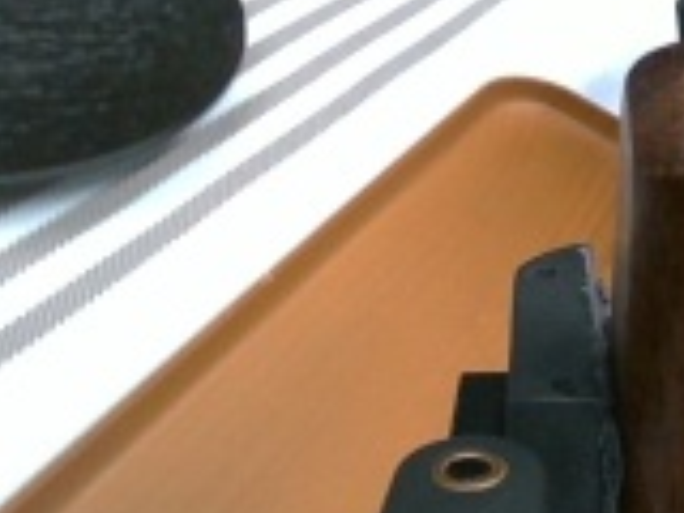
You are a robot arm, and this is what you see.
Q: Estimate, in the real 3D scene, the distance from pixel [352, 275] to pixel [237, 91]. Answer in cm. Use a full sentence.
A: Taking depth into account, pixel [352, 275] and pixel [237, 91] are 10.9 centimeters apart.
Q: I want to know how far pixel [421, 476] is from pixel [451, 109]. Answer in cm. Use a full sentence.
A: A straight line from pixel [421, 476] to pixel [451, 109] would be 36.7 centimeters long.
Q: distance from camera to pixel [83, 463]? Answer in cm. Tell me briefly.
A: Pixel [83, 463] is at a depth of 26.5 centimeters.
Q: I want to know how far pixel [421, 476] is from the camera. Answer in cm. Tell me briefly.
A: The camera is separated from pixel [421, 476] by 7.1 centimeters.
Q: the depth at pixel [451, 109]? Answer in cm. Tell me briefly.
A: The picture puts pixel [451, 109] at a depth of 42.5 centimeters.
Q: I'd like the distance from the camera to pixel [352, 275]. Answer in cm. Tell me briefly.
A: The camera depth at pixel [352, 275] is 33.5 centimeters.
Q: whether pixel [10, 348] is farther from the viewer than pixel [498, 280]
Return a boolean.
A: false
Q: Find the distance between pixel [10, 348] and pixel [83, 463]. Answer in cm. Tell me briefly.
A: The distance from pixel [10, 348] to pixel [83, 463] is 5.1 centimeters.
